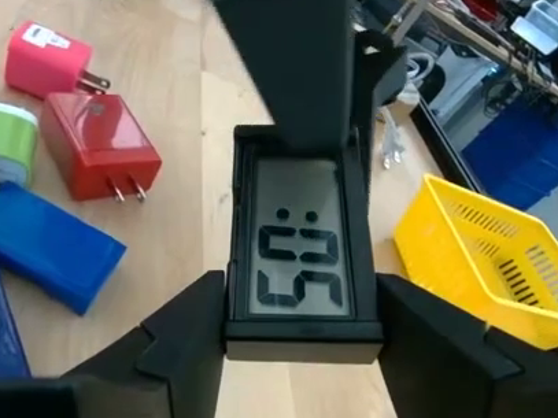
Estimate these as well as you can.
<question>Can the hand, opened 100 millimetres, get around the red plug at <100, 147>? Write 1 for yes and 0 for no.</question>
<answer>1</answer>
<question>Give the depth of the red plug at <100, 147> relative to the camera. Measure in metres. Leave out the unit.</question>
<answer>0.228</answer>
